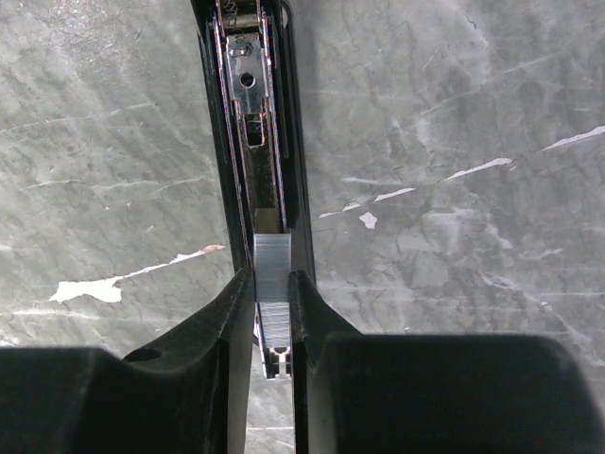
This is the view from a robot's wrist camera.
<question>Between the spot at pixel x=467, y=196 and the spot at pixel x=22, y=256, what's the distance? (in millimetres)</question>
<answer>197</answer>
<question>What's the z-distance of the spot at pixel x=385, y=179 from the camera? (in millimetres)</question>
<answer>171</answer>
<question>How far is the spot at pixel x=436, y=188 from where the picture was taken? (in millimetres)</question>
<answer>175</answer>
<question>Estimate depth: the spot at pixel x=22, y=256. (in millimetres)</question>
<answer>177</answer>
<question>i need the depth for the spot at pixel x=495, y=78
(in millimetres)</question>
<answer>155</answer>
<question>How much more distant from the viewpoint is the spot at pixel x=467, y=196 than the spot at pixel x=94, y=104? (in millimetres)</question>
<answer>29</answer>
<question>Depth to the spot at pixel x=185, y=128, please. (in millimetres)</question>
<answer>156</answer>
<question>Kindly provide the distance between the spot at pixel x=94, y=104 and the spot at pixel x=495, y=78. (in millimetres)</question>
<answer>150</answer>
